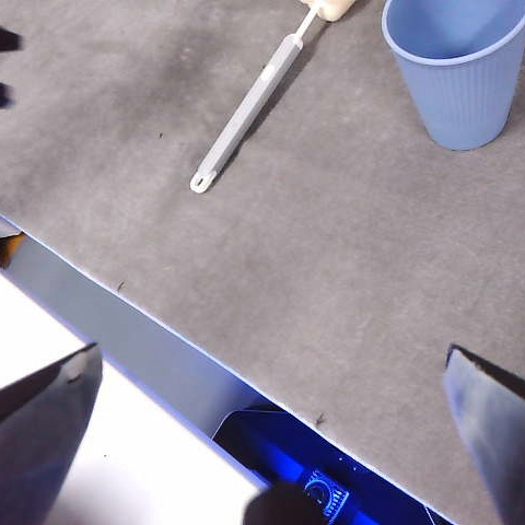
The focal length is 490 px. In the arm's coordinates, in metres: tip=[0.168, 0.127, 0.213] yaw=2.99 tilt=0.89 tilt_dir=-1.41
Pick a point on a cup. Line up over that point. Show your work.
Cup: at (459, 71)
Going straight down, the gripper lands at: (390, 443)
Offset right in the image ≈ 0.071 m
Offset up in the image ≈ 0.180 m
Image right, in the arm's axes = (cos(yaw), sin(yaw)) = (cos(2.99), sin(2.99)) = (-0.989, 0.151)
Image up, in the arm's axes = (-sin(yaw), cos(yaw)) = (-0.151, -0.989)
Move = offset right * image right + offset up * image up = 0.071 * (-0.989, 0.151) + 0.180 * (-0.151, -0.989) = (-0.097, -0.167) m
Goal = tip + move = (0.168, 0.127) + (-0.097, -0.167) = (0.071, -0.040) m
Length of the move = sqrt((-0.097)^2 + (-0.167)^2) = 0.193 m
Lined up before the move (within 0.02 m)? 0.193 >= 0.02, so no
